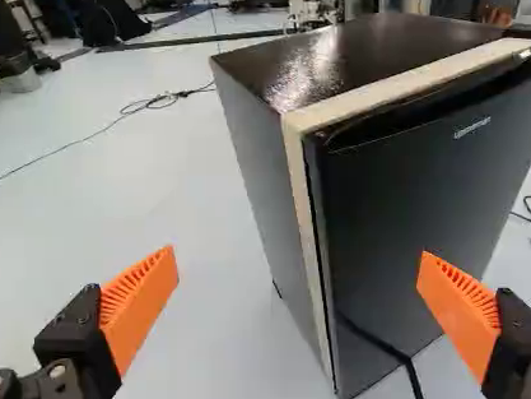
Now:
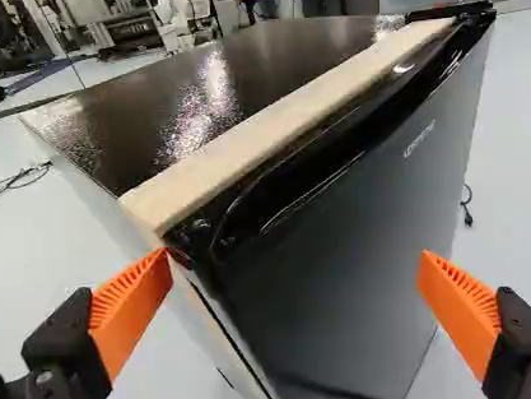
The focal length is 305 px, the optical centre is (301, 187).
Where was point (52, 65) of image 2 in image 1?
[190, 9]
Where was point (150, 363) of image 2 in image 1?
[225, 262]
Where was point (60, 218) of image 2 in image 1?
[179, 140]
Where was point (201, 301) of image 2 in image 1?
[305, 182]
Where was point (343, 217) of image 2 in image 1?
[397, 160]
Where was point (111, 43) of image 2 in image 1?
out of view
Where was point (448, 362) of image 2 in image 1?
hidden
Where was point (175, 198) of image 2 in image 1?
[310, 120]
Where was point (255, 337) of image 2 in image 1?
[328, 208]
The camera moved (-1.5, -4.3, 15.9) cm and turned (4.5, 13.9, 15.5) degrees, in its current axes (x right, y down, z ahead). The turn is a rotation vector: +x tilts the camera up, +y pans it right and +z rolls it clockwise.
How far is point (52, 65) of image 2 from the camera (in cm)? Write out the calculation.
In image 1: (190, 9)
Lens distortion: small
Corrected for the turn = (190, 9) rotated by (-4.5, -13.9, -15.5) degrees = (56, 66)
Parallax in x = 56 - 52 = 4 px, too small to triangulate
Depth by eye ≈ 620.9 cm
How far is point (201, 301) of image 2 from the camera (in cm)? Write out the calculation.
In image 1: (305, 182)
Lens distortion: small
Corrected for the turn = (305, 182) rotated by (-4.5, -13.9, -15.5) degrees = (232, 215)
Parallax in y = 215 - 301 = -86 px
Pixels from centre = 215 - 187 = 28 px
Depth = (focal length * move down - pixels from centre * move ahead) / parallax = (305 * (-4.3) - 28 * 15.9) / (-86) = (-1311.5 - 445.2) / (-86) = -1756.7 / (-86) = 20.4 cm
